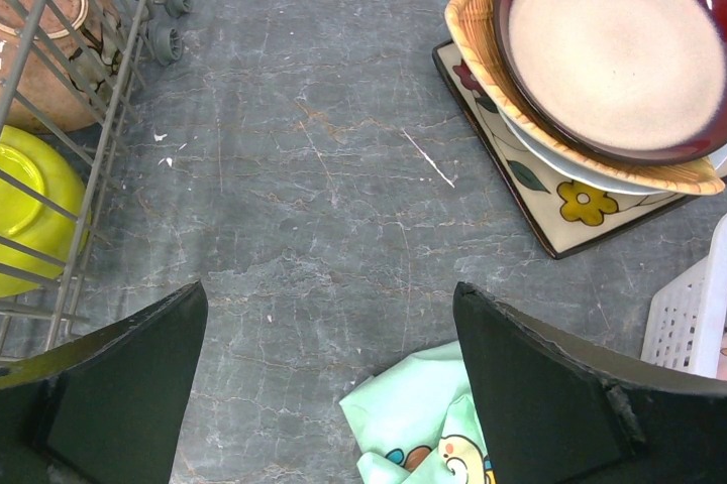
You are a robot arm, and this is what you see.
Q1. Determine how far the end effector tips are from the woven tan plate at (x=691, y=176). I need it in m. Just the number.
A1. 0.298

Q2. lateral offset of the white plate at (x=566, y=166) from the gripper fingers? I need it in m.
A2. right 0.171

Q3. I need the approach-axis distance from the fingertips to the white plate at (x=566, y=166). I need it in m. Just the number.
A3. 0.162

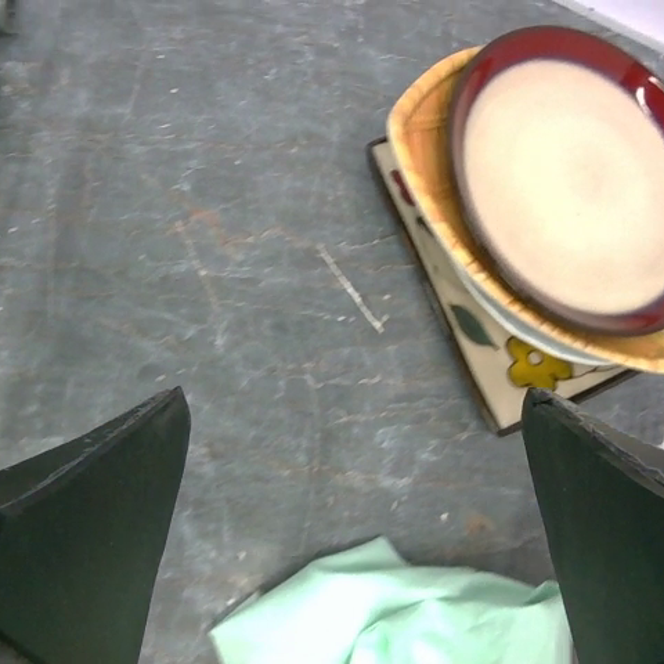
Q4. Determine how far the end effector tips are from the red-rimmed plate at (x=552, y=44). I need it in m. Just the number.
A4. 0.328

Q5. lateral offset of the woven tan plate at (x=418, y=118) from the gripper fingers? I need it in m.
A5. right 0.033

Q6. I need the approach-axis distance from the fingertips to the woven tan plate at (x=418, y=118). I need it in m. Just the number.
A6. 0.214

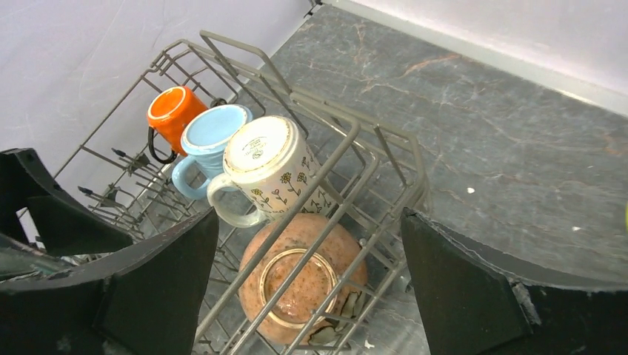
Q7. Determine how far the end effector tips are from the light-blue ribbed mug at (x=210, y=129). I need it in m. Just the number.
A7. 0.313

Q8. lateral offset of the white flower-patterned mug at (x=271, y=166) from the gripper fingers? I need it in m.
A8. left 0.037

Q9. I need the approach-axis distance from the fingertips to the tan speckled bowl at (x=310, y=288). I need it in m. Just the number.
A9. 0.016

